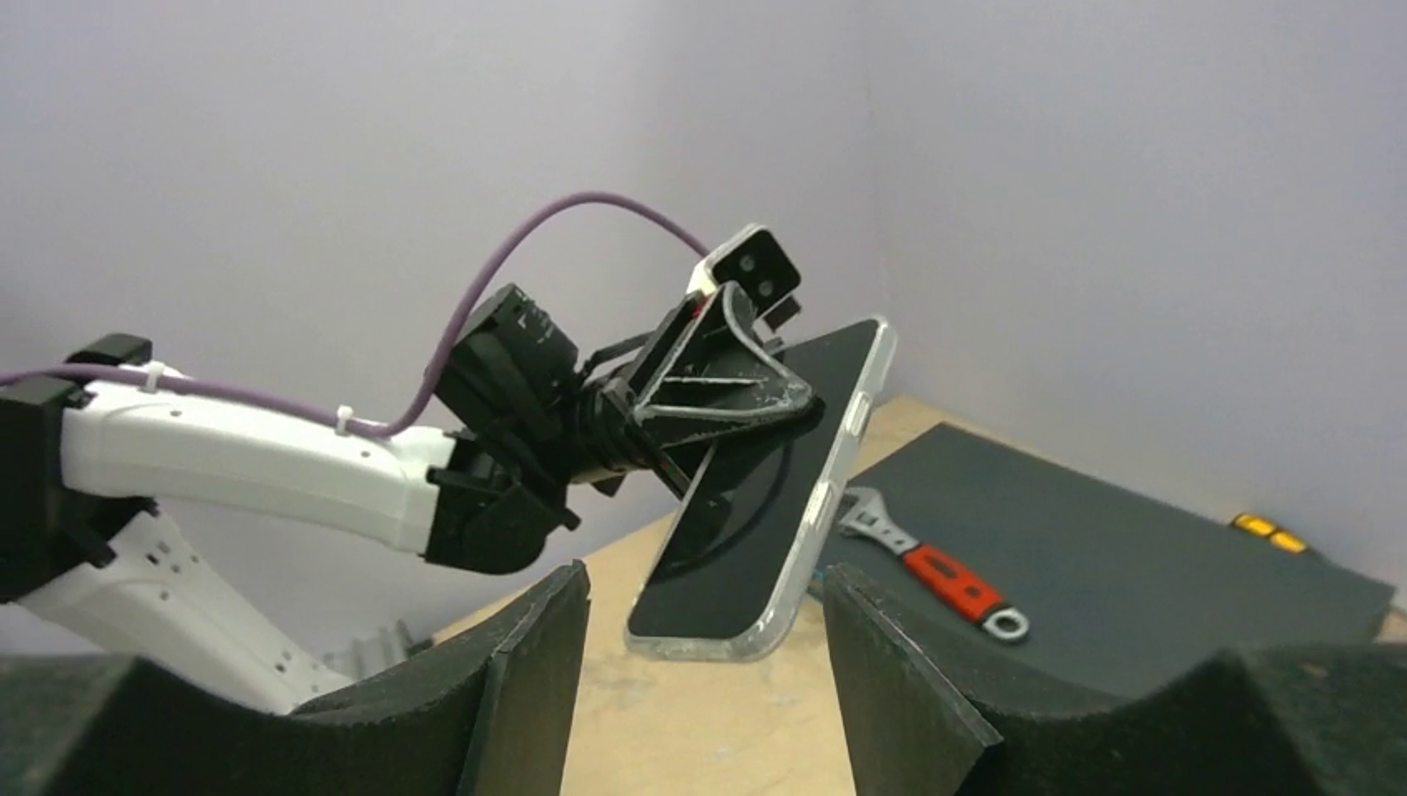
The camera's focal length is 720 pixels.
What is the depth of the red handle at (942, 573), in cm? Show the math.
Physical size ~ 9.1 cm
Endpoints: (913, 549), (989, 611)
Size in pixels = sqrt((989 - 913)**2 + (611 - 549)**2) = 98 px
Distance = focal length * physical size / size in pixels = 720 * 9.1 / 98 = 66.9 cm
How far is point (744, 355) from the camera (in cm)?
32.6
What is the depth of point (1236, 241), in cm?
59.8
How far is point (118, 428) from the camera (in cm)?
35.1
